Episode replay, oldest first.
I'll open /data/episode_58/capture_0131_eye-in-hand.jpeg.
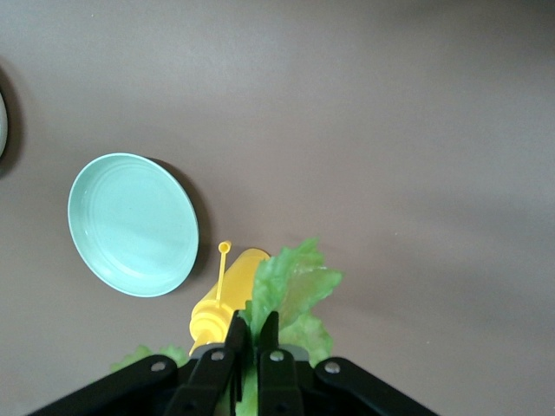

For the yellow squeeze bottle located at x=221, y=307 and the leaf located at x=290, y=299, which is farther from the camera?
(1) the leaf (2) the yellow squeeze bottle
2
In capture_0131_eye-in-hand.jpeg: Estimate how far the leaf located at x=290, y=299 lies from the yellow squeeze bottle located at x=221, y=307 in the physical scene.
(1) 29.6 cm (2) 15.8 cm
2
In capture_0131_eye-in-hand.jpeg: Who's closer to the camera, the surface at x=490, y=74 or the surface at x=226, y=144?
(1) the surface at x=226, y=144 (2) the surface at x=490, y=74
2
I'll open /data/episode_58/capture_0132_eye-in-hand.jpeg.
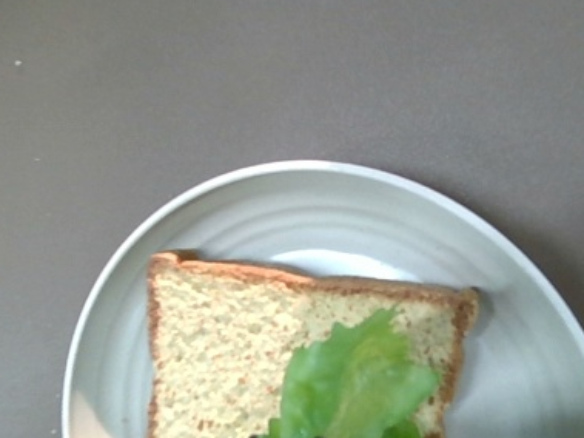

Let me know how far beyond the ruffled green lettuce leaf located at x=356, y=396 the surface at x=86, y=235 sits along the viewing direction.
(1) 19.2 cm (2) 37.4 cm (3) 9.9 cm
3
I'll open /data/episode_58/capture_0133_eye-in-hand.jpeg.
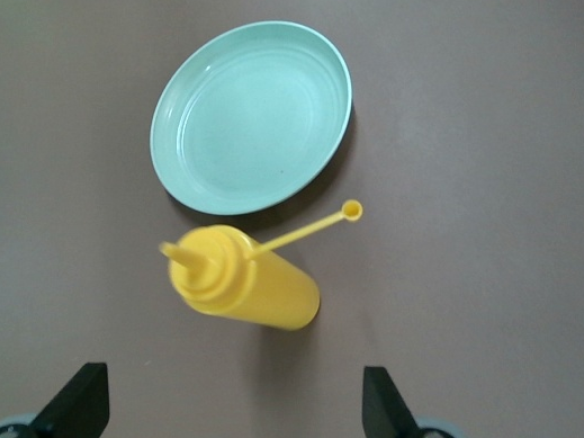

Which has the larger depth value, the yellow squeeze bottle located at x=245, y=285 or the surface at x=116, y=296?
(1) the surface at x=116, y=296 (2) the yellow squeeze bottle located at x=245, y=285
1
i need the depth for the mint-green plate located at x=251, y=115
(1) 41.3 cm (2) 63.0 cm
1
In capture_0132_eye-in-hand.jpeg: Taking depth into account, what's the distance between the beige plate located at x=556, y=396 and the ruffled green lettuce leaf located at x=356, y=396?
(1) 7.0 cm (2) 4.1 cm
1
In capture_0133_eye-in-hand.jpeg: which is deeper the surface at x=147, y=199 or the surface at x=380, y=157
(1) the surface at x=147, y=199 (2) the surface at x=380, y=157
1
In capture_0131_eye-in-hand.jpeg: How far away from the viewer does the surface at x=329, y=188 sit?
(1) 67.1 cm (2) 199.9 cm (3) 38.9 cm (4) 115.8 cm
3
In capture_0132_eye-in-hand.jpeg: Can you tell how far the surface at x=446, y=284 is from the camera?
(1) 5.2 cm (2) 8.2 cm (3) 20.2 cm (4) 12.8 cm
3
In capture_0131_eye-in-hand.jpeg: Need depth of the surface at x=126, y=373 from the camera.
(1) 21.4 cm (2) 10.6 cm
2
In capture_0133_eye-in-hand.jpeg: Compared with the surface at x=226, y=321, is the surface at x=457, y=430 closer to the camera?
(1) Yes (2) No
1
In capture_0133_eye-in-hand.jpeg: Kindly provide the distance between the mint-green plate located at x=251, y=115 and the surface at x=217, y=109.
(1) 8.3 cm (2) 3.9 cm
2
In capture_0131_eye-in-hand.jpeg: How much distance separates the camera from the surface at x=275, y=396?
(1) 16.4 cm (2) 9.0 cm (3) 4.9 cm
2
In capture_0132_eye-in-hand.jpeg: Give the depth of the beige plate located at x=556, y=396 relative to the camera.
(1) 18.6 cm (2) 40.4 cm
1
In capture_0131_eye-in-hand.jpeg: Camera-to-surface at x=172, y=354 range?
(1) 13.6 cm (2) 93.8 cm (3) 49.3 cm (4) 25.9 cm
3
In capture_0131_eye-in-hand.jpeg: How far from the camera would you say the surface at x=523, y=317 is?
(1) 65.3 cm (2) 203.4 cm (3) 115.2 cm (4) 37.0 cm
4
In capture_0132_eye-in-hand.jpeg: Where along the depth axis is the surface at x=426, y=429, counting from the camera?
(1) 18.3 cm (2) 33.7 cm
1
